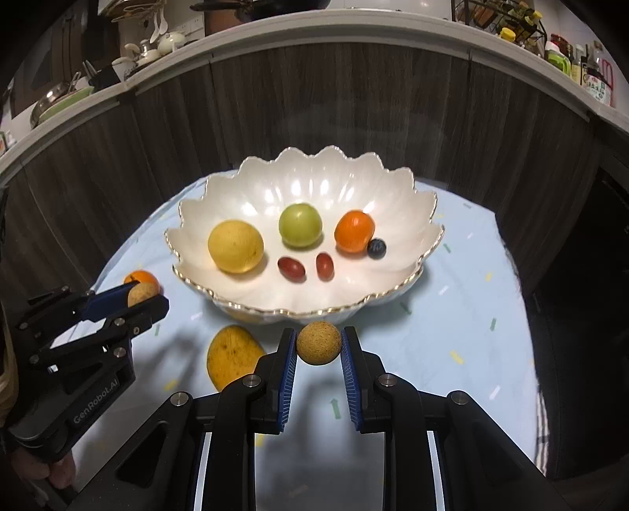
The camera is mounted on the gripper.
[request] The yellow mango at <232, 356> from the white scalloped bowl at <220, 197>, distance? Use centimetres.
[reply] 21.8
[request] What distance is pixel <292, 256> from the camera at? Use centimetres.
[reply] 26.2
[request] Quick check: how far is pixel <425, 293> from pixel <480, 243>? Use centimetres.
[reply] 12.7
[request] Need depth of the yellow mango at <232, 356> from the camera. Use centimetres.
[reply] 15.8
[request] Give me the range from the camera to the white scalloped bowl at <220, 197>. Use centimetres.
[reply] 29.2
